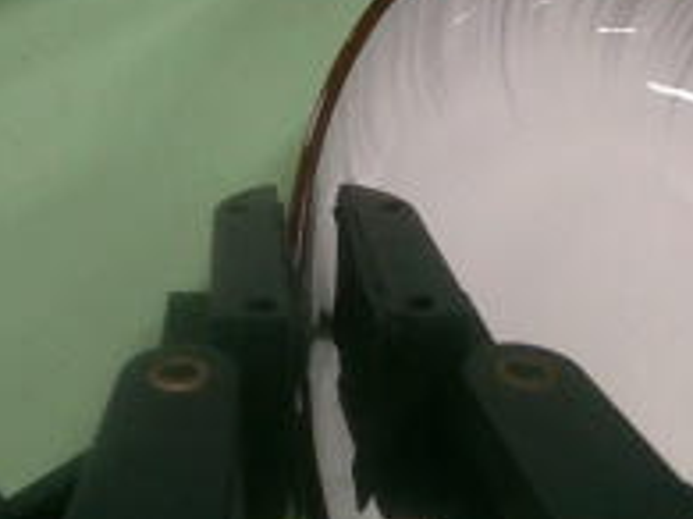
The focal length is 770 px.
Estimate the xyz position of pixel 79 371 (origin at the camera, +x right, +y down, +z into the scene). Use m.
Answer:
(-0.038, 0.016, 0.108)

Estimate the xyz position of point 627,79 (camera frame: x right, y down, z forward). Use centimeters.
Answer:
(6.0, -3.9, 17.4)

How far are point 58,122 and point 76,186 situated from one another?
0.036ft

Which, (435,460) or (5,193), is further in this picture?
(5,193)

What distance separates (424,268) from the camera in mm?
81

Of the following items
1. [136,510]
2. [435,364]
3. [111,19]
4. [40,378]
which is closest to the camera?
[136,510]

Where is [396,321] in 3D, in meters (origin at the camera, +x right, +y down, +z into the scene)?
(0.004, 0.006, 0.074)

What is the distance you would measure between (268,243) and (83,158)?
0.166ft

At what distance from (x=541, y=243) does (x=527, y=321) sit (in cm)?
1.8

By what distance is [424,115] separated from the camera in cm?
13.5

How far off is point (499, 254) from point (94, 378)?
2.93 inches

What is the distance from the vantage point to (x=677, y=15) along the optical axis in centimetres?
17.2

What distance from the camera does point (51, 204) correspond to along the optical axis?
11.3cm

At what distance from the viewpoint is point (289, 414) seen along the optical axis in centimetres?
7.4

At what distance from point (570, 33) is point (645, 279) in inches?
2.05

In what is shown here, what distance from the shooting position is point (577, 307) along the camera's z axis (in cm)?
15.2

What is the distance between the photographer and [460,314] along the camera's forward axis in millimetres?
75

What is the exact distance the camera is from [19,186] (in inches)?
4.38

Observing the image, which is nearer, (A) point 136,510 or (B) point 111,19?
(A) point 136,510

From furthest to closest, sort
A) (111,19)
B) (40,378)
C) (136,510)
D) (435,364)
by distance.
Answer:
(111,19) > (40,378) > (435,364) > (136,510)

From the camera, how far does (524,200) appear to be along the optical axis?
15.2 centimetres

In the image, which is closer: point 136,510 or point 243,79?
point 136,510

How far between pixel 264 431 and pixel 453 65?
8.7cm
